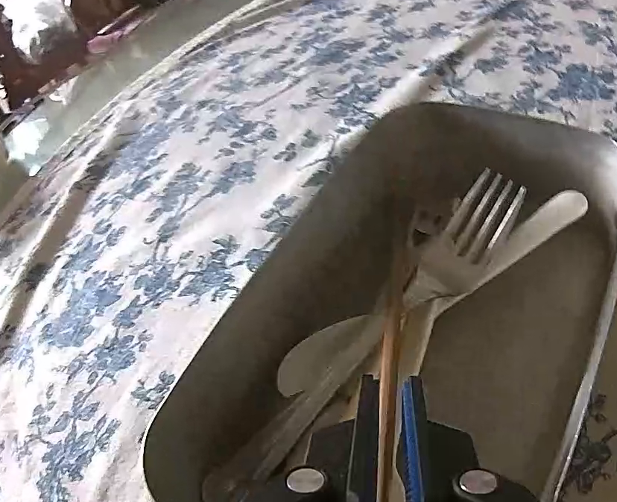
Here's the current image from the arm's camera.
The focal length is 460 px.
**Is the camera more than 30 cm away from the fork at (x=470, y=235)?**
No

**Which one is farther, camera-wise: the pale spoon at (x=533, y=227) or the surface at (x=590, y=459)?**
The pale spoon at (x=533, y=227)

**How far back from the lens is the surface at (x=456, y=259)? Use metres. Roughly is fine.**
0.19 m

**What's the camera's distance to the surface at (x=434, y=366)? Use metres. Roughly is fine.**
0.18 m

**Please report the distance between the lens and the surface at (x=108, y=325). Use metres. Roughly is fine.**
0.26 m

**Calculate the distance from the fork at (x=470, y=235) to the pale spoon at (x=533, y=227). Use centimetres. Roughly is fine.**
3 cm

